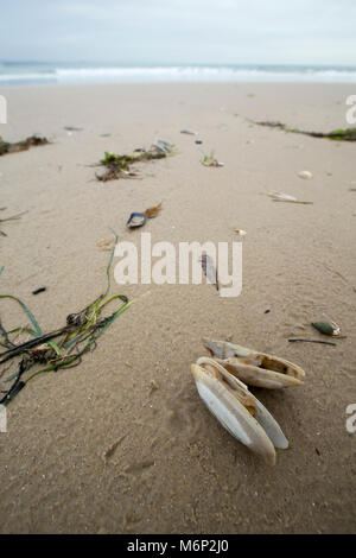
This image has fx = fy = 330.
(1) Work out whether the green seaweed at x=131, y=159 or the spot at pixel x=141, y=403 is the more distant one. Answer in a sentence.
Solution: The farther one is the green seaweed at x=131, y=159.
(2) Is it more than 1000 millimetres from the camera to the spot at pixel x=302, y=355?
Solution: No
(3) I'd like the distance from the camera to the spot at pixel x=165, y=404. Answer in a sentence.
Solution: The camera is 459 millimetres from the spot at pixel x=165, y=404.
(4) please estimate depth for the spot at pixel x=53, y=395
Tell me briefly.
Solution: Approximately 472 millimetres.
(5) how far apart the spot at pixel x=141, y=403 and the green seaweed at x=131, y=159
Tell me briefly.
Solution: Approximately 905 millimetres.
